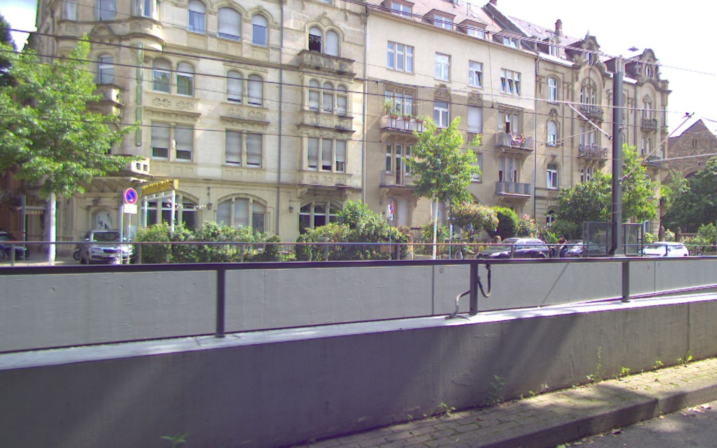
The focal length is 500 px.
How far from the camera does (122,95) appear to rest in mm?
27428

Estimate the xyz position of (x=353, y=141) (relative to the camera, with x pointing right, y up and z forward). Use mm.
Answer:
(-282, 5287, 33276)

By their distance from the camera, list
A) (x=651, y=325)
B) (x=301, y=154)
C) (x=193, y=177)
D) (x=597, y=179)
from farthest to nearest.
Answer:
(x=597, y=179) → (x=301, y=154) → (x=193, y=177) → (x=651, y=325)

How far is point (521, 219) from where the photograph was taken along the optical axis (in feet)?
116

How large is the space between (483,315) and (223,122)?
68.5 ft

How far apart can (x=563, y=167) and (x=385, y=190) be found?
18.1 m

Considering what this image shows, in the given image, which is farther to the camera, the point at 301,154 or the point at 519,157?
the point at 519,157

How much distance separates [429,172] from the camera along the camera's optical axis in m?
23.6

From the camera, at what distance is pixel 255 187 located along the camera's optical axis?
30.4 meters

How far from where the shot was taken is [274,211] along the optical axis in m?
30.9

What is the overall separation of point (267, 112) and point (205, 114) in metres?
3.58

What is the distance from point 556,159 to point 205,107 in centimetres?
2901

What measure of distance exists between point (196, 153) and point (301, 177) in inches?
237

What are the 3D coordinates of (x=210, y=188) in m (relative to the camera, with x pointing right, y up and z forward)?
(-8.42, 1.96, 29.24)

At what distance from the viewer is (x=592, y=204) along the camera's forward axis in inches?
1348

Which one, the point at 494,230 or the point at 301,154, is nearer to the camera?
the point at 301,154

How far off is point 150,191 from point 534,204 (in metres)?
29.4

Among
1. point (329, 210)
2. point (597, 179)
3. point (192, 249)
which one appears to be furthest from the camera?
point (597, 179)

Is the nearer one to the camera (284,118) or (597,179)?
(284,118)

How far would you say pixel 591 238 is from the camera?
53.7 ft

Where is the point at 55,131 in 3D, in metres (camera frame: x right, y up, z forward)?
(-9.63, 2.86, 16.74)

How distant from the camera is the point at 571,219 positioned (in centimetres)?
3485

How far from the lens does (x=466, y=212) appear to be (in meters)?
31.0
